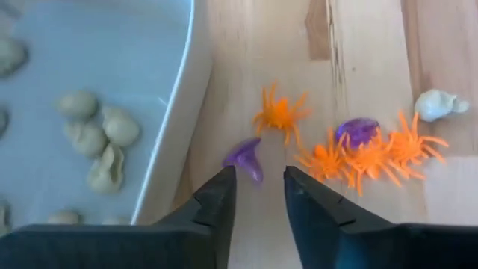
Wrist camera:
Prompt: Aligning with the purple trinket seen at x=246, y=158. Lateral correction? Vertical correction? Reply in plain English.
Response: About 0.7 cm left and 0.1 cm up.

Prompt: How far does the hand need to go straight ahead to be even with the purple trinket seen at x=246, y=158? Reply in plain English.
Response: Still 2.0 cm.

